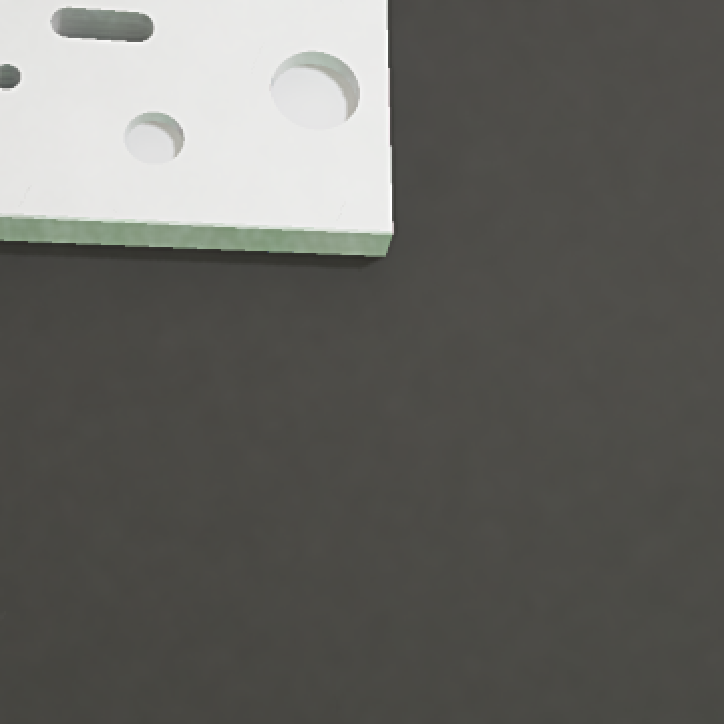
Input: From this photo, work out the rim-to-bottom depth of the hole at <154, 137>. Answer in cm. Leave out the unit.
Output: 0.4
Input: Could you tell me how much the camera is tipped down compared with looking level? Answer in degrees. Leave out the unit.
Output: 69
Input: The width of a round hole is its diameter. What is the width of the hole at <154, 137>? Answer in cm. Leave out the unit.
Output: 1.2
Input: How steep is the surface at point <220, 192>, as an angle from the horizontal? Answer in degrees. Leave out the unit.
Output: 0
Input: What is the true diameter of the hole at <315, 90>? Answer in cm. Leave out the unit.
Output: 1.8
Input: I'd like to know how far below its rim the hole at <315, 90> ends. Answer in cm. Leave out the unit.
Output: 0.5
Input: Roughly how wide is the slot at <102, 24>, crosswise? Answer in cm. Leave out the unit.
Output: 0.7
